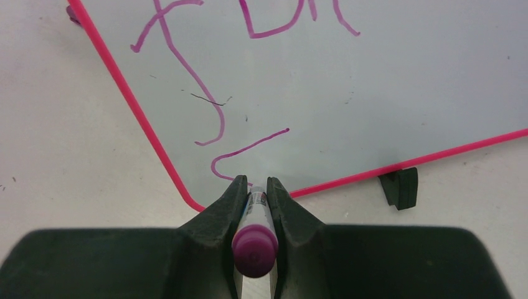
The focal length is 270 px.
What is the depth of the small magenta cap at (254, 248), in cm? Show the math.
True span ≈ 1.4 cm
Edge pixels: (247, 276), (260, 226)
Apparent span = sqrt((260 - 247)^2 + (276 - 226)^2) = 52 px
Depth = focal length * true span / apparent span = 270 * 1.4 / 52 = 7.3 cm
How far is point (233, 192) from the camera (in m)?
0.12
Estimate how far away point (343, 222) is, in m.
0.20
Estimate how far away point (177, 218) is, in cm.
21.7
